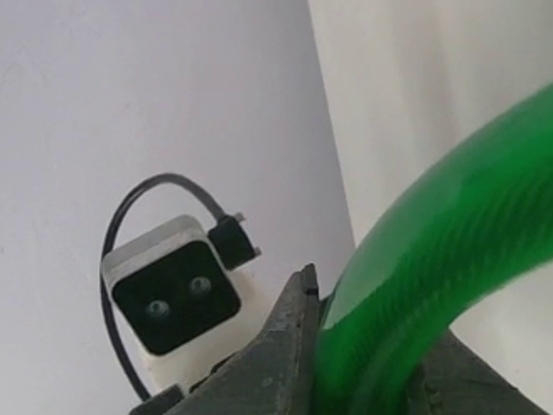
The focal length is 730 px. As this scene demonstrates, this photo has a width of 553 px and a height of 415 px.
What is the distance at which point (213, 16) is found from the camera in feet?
2.60

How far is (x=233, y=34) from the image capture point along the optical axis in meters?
0.80

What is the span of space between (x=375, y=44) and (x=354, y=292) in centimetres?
55.4

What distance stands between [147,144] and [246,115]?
0.366ft

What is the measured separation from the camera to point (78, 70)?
2.520ft

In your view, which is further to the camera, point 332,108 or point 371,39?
point 332,108

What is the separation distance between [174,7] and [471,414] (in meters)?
0.76

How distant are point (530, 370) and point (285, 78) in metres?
0.45

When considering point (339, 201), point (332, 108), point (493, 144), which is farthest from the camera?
point (339, 201)

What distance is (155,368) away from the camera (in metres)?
0.29

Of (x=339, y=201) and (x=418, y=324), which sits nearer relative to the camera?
(x=418, y=324)

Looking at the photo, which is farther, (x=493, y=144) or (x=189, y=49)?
(x=189, y=49)

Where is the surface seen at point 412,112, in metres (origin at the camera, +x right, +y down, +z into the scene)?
(0.112, -0.078, 0.583)

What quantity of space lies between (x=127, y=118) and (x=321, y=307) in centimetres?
69.6

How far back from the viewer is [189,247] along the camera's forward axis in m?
0.28

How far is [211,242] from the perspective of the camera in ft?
0.95

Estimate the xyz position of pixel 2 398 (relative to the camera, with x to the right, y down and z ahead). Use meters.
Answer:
(-0.281, 0.199, 0.797)

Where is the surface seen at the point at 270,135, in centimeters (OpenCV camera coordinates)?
(-0.4, -8.1, 82.8)

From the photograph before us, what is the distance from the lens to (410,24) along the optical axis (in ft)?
1.79

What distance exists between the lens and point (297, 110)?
830mm

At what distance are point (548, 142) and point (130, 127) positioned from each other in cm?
74.5

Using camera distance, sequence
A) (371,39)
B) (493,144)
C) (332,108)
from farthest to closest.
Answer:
(332,108) > (371,39) > (493,144)

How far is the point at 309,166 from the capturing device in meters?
0.84
